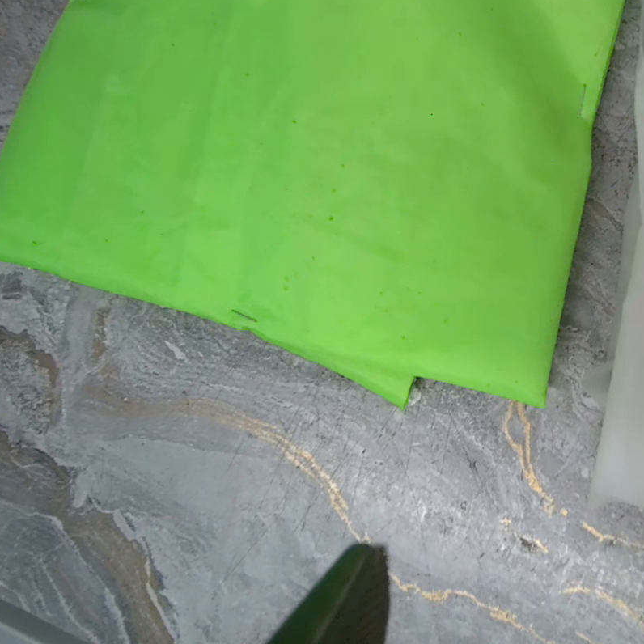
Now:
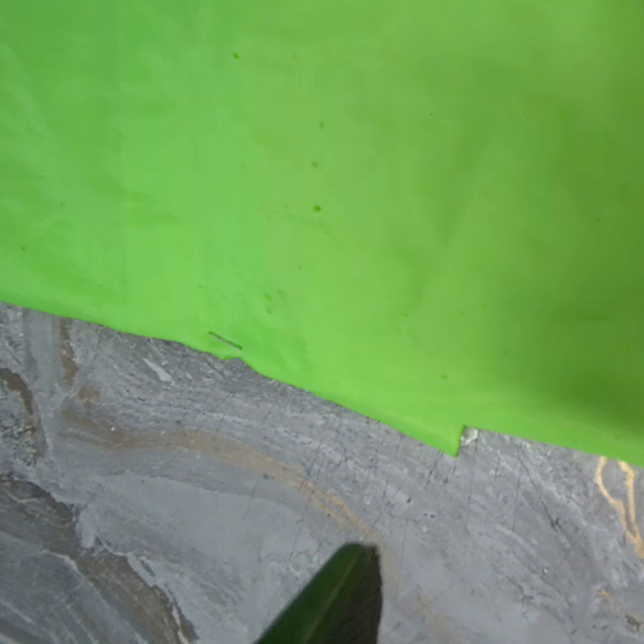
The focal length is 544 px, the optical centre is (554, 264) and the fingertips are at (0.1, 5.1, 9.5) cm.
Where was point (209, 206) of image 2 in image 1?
[255, 216]
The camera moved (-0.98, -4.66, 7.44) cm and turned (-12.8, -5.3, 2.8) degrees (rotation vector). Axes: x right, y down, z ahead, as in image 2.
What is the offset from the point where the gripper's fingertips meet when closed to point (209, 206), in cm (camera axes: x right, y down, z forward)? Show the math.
Same point in image 1: (255, 216)
Lens distortion: small
Corrected for the turn = (255, 216) rotated by (12.8, 5.3, -2.8) degrees = (302, 108)
Parallax in y = 108 - 206 = -98 px
Pixels from centre = 108 - 264 = -156 px
Depth = (focal length * move down - pixels from centre * move ahead) / parallax = (544 * (-4.66) - (-156) * 7.44) / (-98) = (-2535.04 - (-1160.64)) / (-98) = -1374.4 / (-98) = 14.0 cm
Right of the camera = (x - centre x) * depth / focal length = (209 - 554) * 14.0 / 544 = -8.9 cm
Down from the camera = (y - centre y) * depth / focal length = (206 - 264) * 14.0 / 544 = -1.5 cm
From the fingertips = (right, down, depth) - fingertips = (-8.9, -1.5, 14.0) - (0.1, 5.1, 9.5) = (-9.0, -6.6, 4.5) cm
Would closing now pinch that exact spot? no
